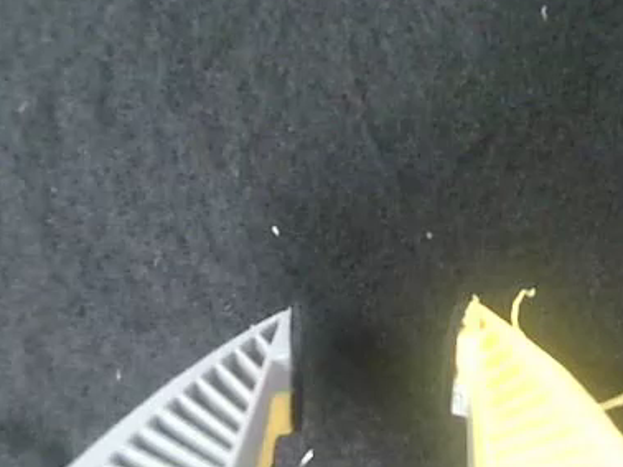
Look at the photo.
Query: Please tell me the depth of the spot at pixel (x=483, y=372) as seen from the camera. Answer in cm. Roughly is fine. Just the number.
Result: 10
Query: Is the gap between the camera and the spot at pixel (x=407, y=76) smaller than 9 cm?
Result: Nope
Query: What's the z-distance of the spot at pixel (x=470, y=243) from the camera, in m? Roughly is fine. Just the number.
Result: 0.13
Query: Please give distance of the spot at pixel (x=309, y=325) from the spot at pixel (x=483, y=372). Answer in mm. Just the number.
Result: 37
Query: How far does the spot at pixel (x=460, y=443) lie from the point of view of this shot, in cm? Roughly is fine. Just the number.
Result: 13
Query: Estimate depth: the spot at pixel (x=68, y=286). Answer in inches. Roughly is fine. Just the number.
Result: 5
